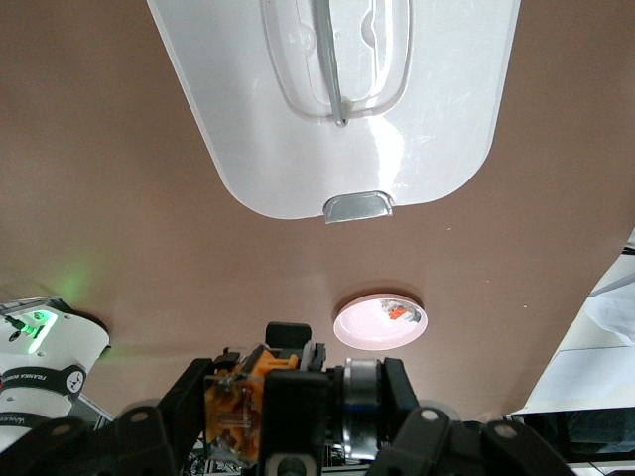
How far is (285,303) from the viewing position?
2.366 ft

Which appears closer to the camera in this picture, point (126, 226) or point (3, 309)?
point (126, 226)

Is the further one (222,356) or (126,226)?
(126,226)

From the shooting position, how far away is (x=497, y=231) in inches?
23.47

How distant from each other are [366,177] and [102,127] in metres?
0.336

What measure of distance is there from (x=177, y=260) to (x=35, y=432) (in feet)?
1.809

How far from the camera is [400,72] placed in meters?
0.278

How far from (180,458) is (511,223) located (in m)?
0.585

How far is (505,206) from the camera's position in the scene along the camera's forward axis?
1.839 feet

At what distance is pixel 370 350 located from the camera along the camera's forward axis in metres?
0.817

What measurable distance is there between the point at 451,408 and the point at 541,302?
0.502 metres

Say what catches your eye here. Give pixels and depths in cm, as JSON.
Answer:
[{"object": "orange switch", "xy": [239, 408], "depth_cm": 13.4}]

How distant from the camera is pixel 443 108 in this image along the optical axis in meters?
0.298

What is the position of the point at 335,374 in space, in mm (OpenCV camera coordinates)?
(6, 49, 143)

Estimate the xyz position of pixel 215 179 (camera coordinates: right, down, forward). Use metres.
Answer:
(-0.141, -0.084, 0.517)

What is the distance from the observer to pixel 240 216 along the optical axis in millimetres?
565

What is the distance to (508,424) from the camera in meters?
0.104

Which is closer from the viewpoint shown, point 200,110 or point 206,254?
point 200,110
